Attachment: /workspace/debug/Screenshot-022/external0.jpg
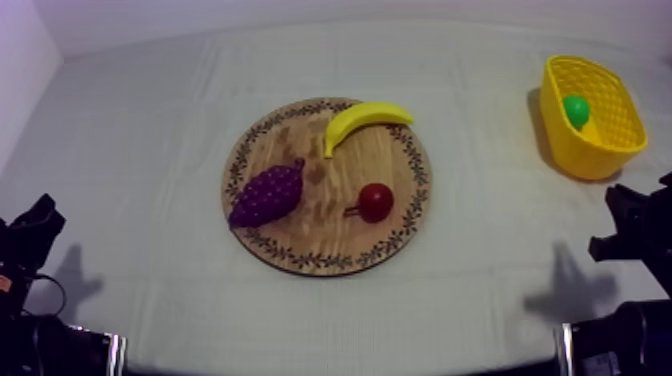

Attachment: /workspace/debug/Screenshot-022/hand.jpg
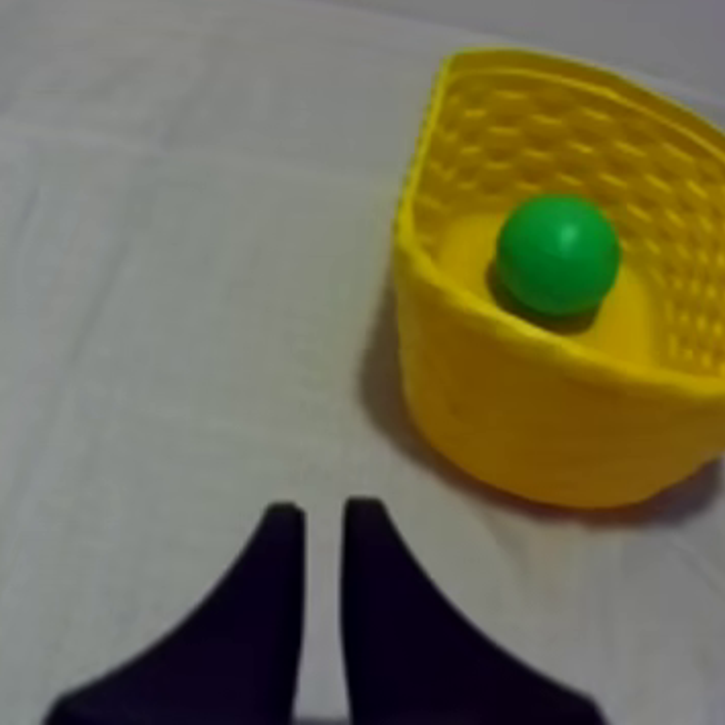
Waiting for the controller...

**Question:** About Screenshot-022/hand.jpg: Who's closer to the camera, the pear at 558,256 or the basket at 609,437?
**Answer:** Between the pear at 558,256 and the basket at 609,437, the one that comes first in depth is the basket.

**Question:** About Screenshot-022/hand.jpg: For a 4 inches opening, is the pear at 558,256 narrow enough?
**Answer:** Yes

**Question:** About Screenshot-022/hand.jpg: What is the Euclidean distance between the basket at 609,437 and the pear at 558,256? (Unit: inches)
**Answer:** The straight-line distance between the basket at 609,437 and the pear at 558,256 is 5 inches.

